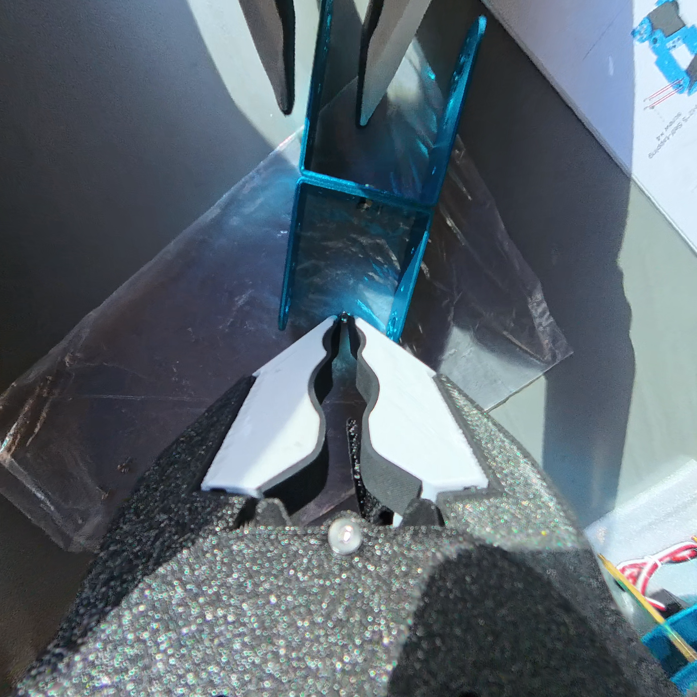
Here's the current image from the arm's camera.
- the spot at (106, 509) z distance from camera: 18 cm.
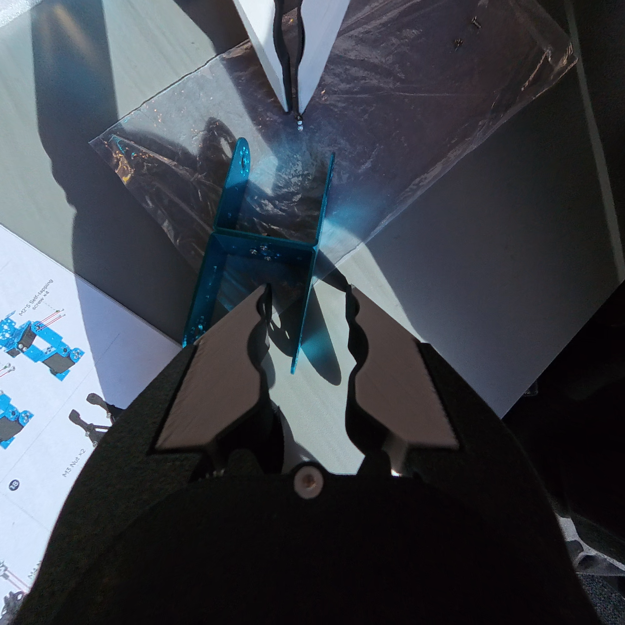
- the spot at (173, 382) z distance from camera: 8 cm.
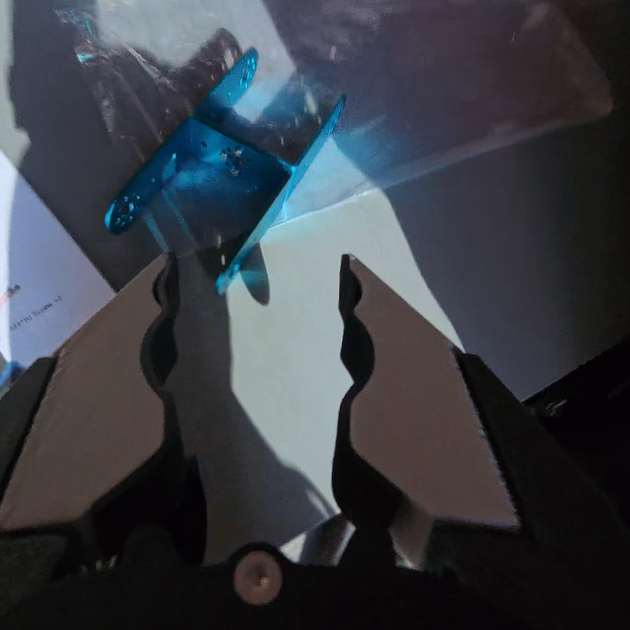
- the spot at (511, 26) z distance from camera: 31 cm.
